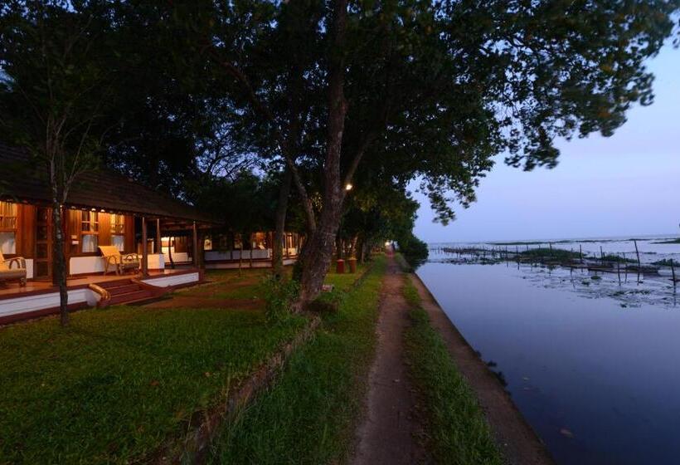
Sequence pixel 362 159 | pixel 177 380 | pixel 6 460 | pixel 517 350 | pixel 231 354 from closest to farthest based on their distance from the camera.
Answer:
pixel 6 460
pixel 177 380
pixel 231 354
pixel 517 350
pixel 362 159

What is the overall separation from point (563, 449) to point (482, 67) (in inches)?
278

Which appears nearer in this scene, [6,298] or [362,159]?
[6,298]

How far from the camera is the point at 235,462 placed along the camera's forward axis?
326 cm

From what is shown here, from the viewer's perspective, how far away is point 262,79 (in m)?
10.2

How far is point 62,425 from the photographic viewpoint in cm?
323

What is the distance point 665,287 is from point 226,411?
2796cm

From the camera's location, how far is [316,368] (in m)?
5.62

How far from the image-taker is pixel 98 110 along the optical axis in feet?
24.9

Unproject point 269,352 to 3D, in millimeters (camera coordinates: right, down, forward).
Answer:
(-1011, 1728, 5254)

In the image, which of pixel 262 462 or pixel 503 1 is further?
pixel 503 1

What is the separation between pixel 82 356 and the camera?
16.7ft

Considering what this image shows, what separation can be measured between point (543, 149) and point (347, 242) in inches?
1056

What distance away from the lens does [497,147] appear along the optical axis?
10.5 metres

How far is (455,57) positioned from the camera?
7.82m

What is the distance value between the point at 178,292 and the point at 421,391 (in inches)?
377

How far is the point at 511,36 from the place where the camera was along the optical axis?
24.1 ft

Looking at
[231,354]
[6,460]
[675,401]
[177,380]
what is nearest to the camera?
[6,460]

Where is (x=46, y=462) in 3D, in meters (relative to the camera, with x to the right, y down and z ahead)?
(-2.19, 1.72, 2.73)

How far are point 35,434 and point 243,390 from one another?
5.97ft

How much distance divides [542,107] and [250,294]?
9632 millimetres

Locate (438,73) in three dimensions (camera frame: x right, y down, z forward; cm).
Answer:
(216, -350, 802)

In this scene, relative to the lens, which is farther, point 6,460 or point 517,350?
point 517,350
